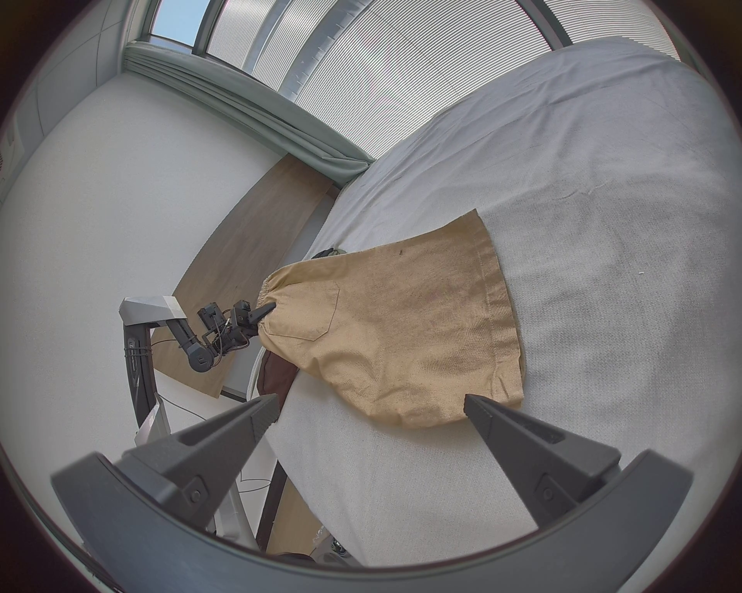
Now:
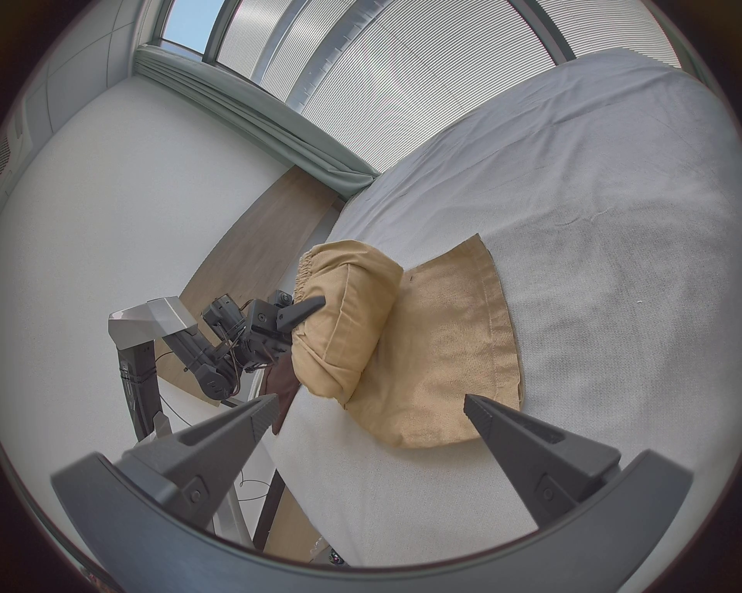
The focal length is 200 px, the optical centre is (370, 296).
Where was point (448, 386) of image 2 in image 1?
[445, 363]
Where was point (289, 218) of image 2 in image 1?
[283, 206]
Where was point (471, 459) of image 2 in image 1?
[471, 438]
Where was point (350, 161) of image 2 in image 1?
[345, 147]
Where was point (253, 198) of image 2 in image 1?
[247, 188]
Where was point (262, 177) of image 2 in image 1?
[255, 167]
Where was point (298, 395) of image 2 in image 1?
[296, 380]
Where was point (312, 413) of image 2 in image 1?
[310, 397]
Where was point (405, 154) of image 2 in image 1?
[400, 139]
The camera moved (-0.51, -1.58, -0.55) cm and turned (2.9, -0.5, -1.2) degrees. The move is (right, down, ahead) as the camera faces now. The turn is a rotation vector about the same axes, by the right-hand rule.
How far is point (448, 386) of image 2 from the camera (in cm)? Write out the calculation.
In image 1: (445, 363)
Lens distortion: too large to triangulate
Depth by eye: about 19.3 cm
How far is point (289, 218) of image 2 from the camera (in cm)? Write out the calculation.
In image 1: (283, 206)
Lens distortion: too large to triangulate
Depth by eye: about 112.8 cm
